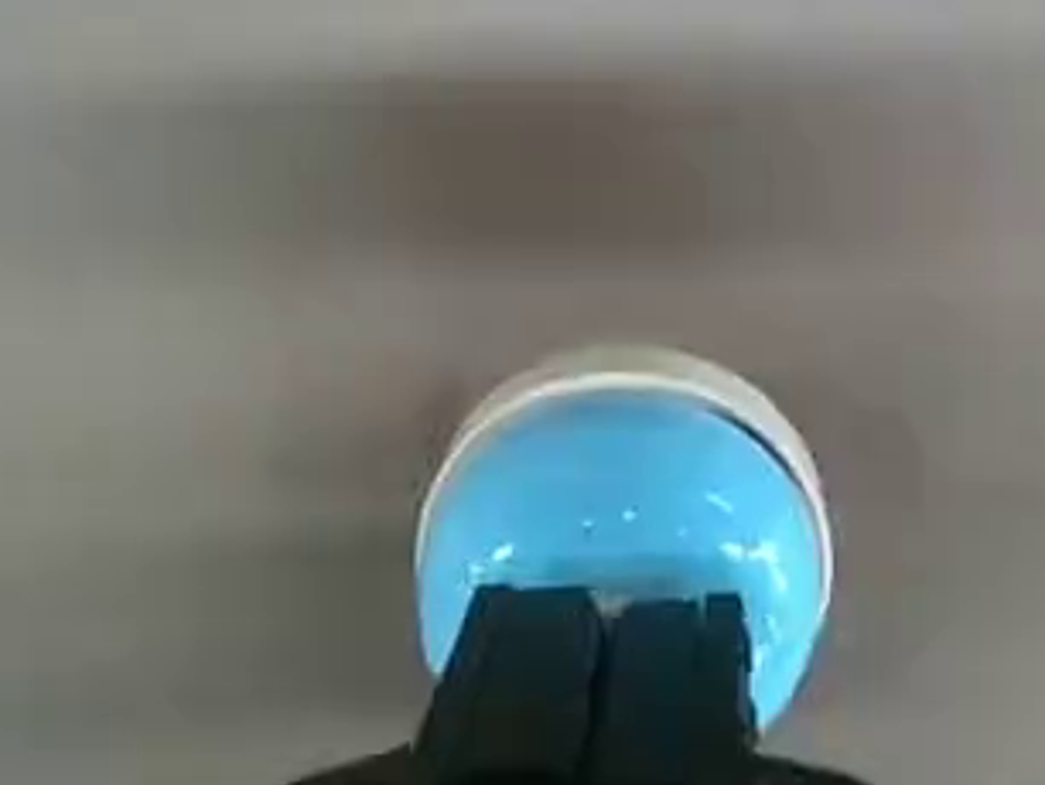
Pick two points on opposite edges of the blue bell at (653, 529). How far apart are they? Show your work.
True span ≈ 6.1 cm
Edge pixels: (425, 491), (836, 560)
Span in the image = √((836 - 425)² + (560 - 491)²) = 417 px
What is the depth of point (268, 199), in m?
0.195
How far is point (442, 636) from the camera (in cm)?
18.0
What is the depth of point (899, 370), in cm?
20.2
